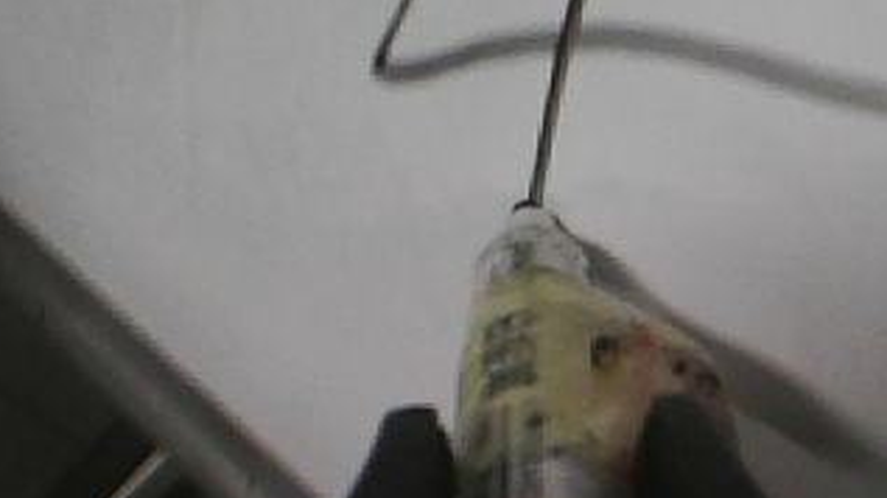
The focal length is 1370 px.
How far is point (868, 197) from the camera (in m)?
0.158
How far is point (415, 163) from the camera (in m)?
0.219
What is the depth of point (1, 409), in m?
1.191
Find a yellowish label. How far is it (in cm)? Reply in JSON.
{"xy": [566, 365], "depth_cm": 11.6}
